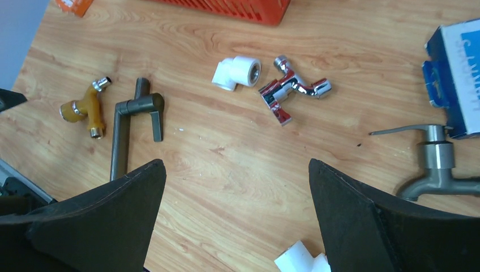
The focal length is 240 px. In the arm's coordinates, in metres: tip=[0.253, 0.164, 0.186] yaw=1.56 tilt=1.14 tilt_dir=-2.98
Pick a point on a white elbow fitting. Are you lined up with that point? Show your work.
White elbow fitting: at (237, 71)
Going straight down, the gripper lands at: (283, 178)
Gap right in the image ~ -0.047 m
Gap up in the image ~ 0.138 m
Image right, in the arm's axes = (cos(yaw), sin(yaw)) = (cos(1.56), sin(1.56)) = (0.011, 1.000)
Image up, in the arm's axes = (-sin(yaw), cos(yaw)) = (-1.000, 0.011)
Move = gap right * image right + gap up * image up = -0.047 * (0.011, 1.000) + 0.138 * (-1.000, 0.011) = (-0.139, -0.045) m
Target = tip + move = (0.253, 0.164) + (-0.139, -0.045) = (0.114, 0.119) m
Length of the move = sqrt((-0.139)**2 + (-0.045)**2) = 0.146 m
Lined up (within 0.02 m)? 0.146 >= 0.02, so no
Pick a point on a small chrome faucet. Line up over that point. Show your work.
Small chrome faucet: at (275, 92)
Going straight down, the gripper lands at: (283, 178)
Gap right in the image ~ 0.000 m
Gap up in the image ~ 0.106 m
Image right, in the arm's axes = (cos(yaw), sin(yaw)) = (cos(1.56), sin(1.56)) = (0.011, 1.000)
Image up, in the arm's axes = (-sin(yaw), cos(yaw)) = (-1.000, 0.011)
Move = gap right * image right + gap up * image up = 0.000 * (0.011, 1.000) + 0.106 * (-1.000, 0.011) = (-0.106, 0.001) m
Target = tip + move = (0.253, 0.164) + (-0.106, 0.001) = (0.147, 0.165) m
Length of the move = sqrt((-0.106)**2 + 0.001**2) = 0.106 m
Lined up before moving (within 0.02 m)? 0.106 >= 0.02, so no
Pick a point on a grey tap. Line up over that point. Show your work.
Grey tap: at (437, 182)
Going straight down, the gripper lands at: (283, 178)
Gap right in the image ~ 0.152 m
Gap up in the image ~ -0.009 m
Image right, in the arm's axes = (cos(yaw), sin(yaw)) = (cos(1.56), sin(1.56)) = (0.011, 1.000)
Image up, in the arm's axes = (-sin(yaw), cos(yaw)) = (-1.000, 0.011)
Move = gap right * image right + gap up * image up = 0.152 * (0.011, 1.000) + (-0.009) * (-1.000, 0.011) = (0.011, 0.152) m
Target = tip + move = (0.253, 0.164) + (0.011, 0.152) = (0.264, 0.316) m
Length of the move = sqrt(0.011**2 + 0.152**2) = 0.152 m
Lined up before moving (within 0.02 m)? 0.152 >= 0.02, so no
